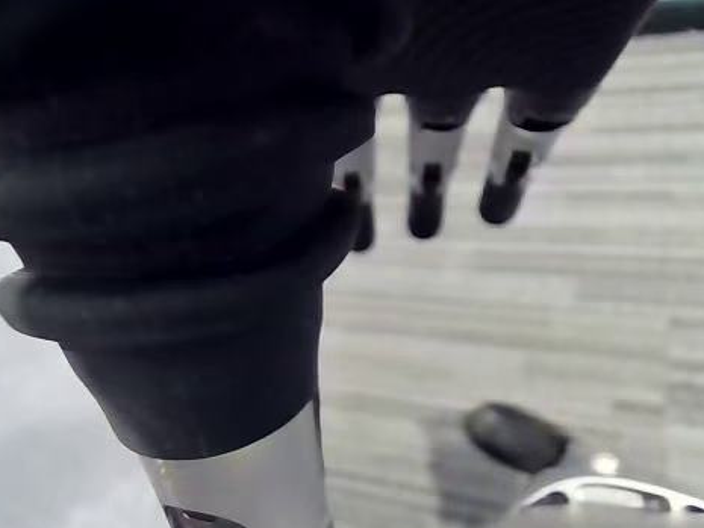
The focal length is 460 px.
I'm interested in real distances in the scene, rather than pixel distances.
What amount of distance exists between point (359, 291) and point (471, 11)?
61.1 centimetres

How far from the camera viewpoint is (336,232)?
0.216 ft

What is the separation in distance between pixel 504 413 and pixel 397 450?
0.488 ft

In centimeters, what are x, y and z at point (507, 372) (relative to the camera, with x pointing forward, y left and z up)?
(56.0, -19.8, -13.8)

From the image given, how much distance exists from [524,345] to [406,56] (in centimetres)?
54.7

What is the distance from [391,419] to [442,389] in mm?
80

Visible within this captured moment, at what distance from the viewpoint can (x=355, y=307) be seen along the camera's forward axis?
2.191ft

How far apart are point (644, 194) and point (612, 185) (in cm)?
4.0

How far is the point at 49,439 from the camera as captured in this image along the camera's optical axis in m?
0.434

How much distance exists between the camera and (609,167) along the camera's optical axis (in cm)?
60.4

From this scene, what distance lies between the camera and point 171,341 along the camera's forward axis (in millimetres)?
54

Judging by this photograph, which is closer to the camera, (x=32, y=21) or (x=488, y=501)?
(x=32, y=21)

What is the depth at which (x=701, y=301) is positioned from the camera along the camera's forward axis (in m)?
0.514

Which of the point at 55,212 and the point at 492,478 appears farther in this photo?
the point at 492,478

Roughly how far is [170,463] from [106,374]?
1.6 centimetres

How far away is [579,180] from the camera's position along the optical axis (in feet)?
2.010

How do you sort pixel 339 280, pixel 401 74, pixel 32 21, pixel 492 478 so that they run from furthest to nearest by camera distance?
pixel 339 280 → pixel 492 478 → pixel 401 74 → pixel 32 21

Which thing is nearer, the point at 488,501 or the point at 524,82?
the point at 524,82

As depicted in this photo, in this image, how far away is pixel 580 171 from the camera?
0.617m

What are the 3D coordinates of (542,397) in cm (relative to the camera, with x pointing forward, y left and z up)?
(53.7, -23.5, -16.3)

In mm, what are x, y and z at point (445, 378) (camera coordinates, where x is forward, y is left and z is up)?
(586, -124, -151)

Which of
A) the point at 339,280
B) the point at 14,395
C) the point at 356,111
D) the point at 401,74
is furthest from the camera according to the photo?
the point at 339,280

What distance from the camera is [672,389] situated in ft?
1.621
